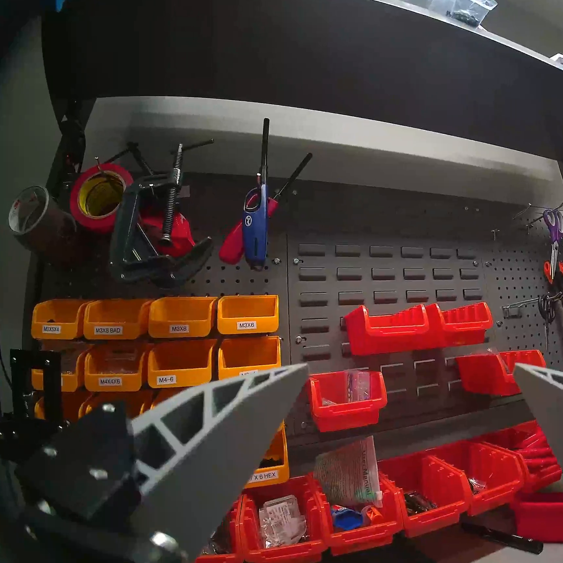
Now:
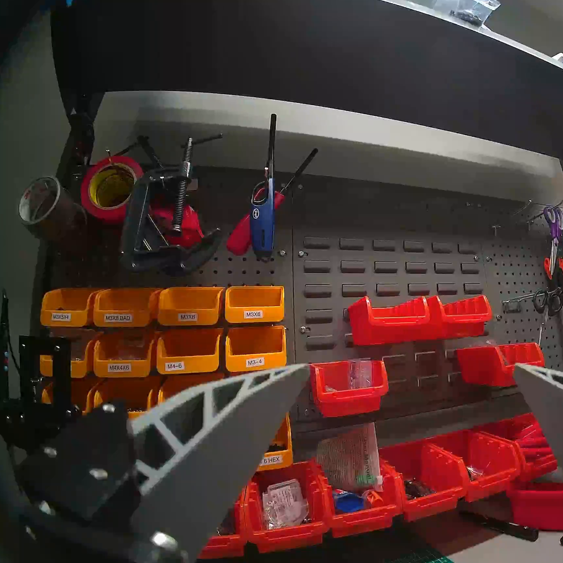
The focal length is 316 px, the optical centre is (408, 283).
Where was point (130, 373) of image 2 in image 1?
[121, 387]
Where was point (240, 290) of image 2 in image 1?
[233, 299]
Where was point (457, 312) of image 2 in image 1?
[457, 320]
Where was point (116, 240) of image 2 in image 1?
[105, 250]
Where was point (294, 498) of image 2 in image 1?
[292, 514]
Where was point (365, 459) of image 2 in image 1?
[364, 473]
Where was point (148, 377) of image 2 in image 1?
[140, 391]
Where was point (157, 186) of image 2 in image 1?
[147, 194]
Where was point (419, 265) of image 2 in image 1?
[417, 271]
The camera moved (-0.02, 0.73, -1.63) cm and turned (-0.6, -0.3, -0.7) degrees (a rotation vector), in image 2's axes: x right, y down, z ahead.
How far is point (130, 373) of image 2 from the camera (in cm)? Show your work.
In image 1: (121, 387)
Lens distortion: too large to triangulate
Estimated depth: about 40.3 cm
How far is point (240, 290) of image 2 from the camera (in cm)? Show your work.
In image 1: (233, 299)
Lens distortion: too large to triangulate
Estimated depth: about 53.7 cm
